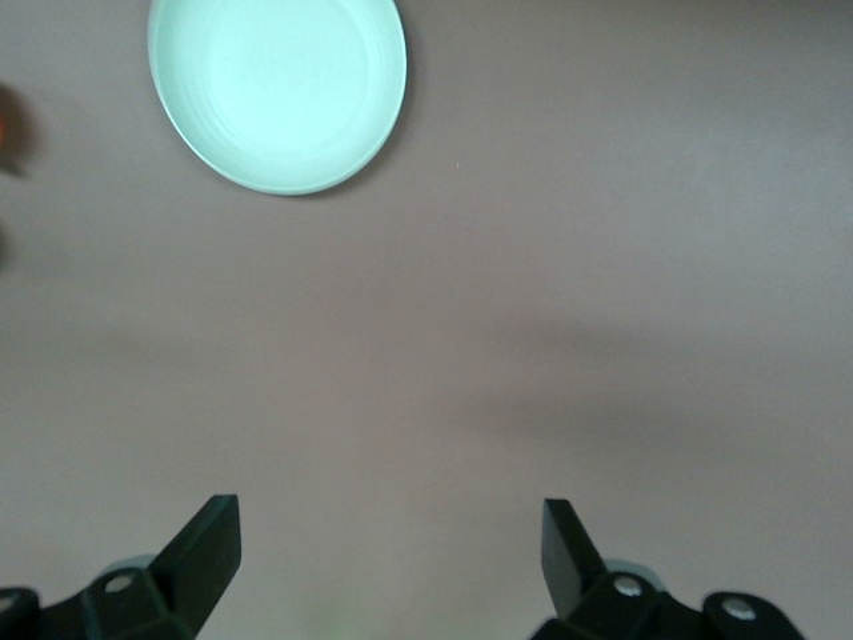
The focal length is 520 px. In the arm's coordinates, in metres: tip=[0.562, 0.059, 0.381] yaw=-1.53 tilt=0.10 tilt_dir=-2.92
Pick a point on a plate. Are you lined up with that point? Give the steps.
Plate: pixel (283, 92)
Spot straight below the gripper: (408, 300)
Offset right in the picture ≈ -0.115 m
Offset up in the picture ≈ 0.202 m
Picture right, in the arm's axes = (cos(yaw), sin(yaw)) = (cos(-1.53), sin(-1.53)) = (0.041, -0.999)
Picture up, in the arm's axes = (-sin(yaw), cos(yaw)) = (0.999, 0.041)
Move = offset right × picture right + offset up × picture up = -0.115 × (0.041, -0.999) + 0.202 × (0.999, 0.041) = (0.197, 0.123) m
Goal = tip + move = (0.562, 0.059) + (0.197, 0.123) = (0.759, 0.182) m
Length of the move = √(0.197² + 0.123²) = 0.232 m
Lined up (within 0.02 m)? 0.232 ≥ 0.02, so no
